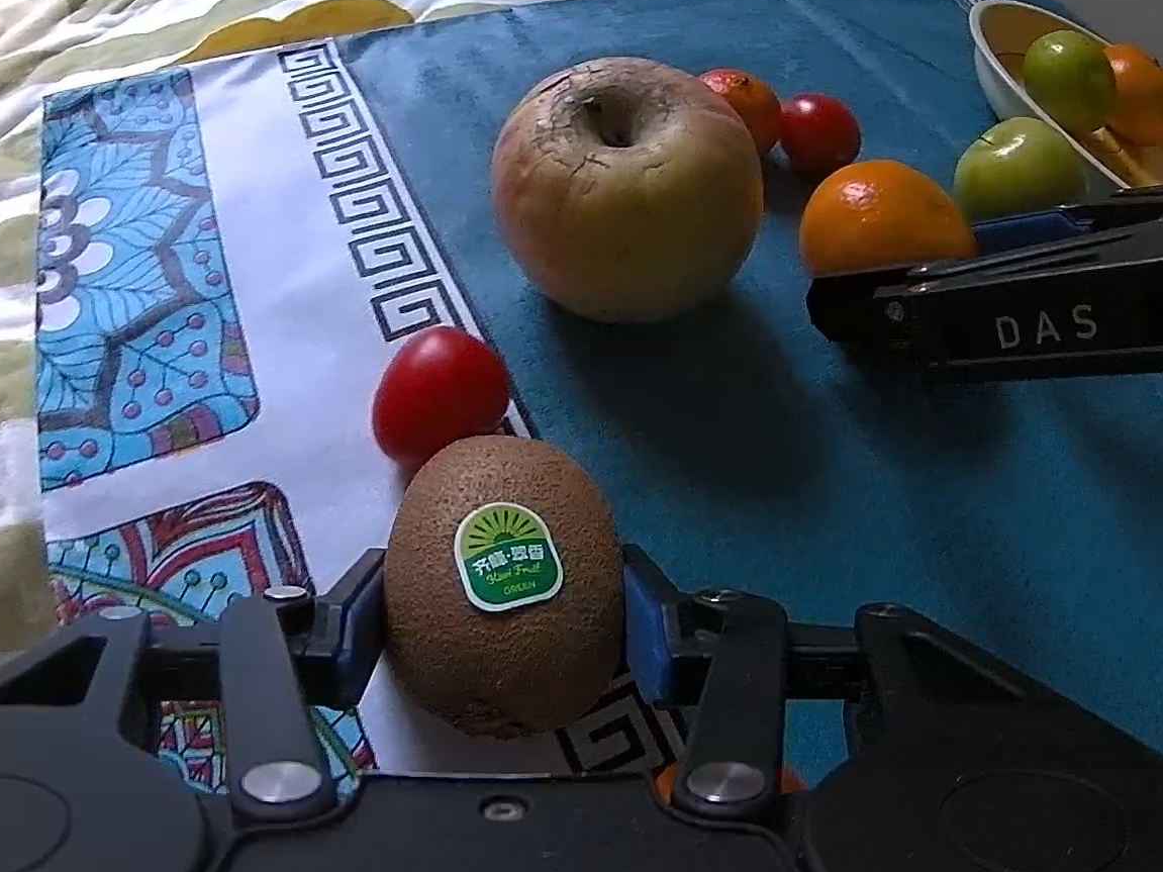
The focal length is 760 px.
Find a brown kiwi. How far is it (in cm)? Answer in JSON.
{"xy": [503, 584], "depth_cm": 12.5}
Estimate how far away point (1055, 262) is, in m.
0.11
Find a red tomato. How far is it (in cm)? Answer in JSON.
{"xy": [440, 392], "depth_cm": 17.1}
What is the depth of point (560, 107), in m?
0.18
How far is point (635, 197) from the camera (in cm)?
16.7
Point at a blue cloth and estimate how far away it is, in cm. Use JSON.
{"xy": [872, 523], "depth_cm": 17.9}
